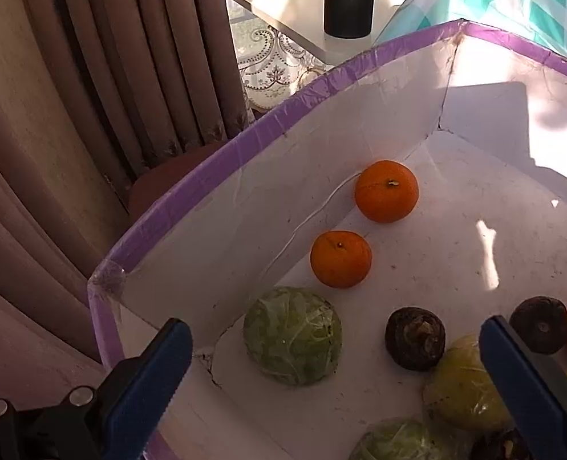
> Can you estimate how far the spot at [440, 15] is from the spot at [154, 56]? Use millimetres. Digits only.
551
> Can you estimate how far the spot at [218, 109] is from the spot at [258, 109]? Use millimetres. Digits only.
393
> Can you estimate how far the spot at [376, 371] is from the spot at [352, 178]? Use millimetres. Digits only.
134
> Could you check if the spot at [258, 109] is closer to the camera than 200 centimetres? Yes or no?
Yes
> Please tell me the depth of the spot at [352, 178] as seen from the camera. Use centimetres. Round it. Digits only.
25
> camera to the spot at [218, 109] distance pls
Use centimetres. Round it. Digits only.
76
